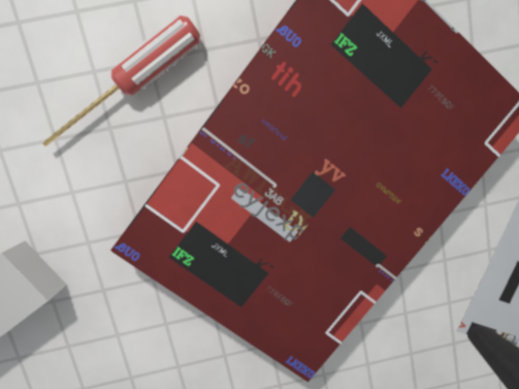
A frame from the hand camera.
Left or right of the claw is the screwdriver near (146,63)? Left
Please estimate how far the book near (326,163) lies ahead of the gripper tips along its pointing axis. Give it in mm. 171 mm
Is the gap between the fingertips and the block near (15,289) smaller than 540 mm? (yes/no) Yes
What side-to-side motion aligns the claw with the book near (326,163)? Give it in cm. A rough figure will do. 5 cm to the right
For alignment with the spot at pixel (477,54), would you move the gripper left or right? Right
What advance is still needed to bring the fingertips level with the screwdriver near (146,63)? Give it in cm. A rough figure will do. 18 cm
